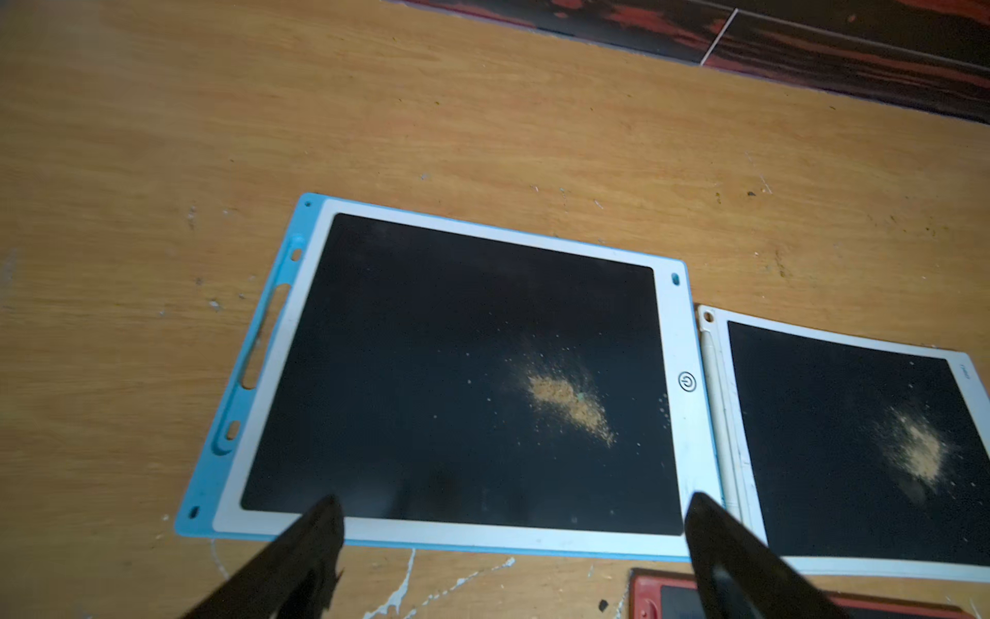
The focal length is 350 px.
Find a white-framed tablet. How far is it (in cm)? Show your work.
Position in the image: (851, 422)
Endpoints: (838, 573), (848, 336)
Size in pixels = √((848 − 838)² + (573 − 336)²) = 237 px
Physical size ≈ 16.3 cm
Depth = focal length × physical size ÷ size in pixels = 350 × 16.3 ÷ 237 = 24.1 cm
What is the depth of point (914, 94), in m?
0.462
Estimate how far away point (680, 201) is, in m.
0.305
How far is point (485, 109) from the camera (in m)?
0.309
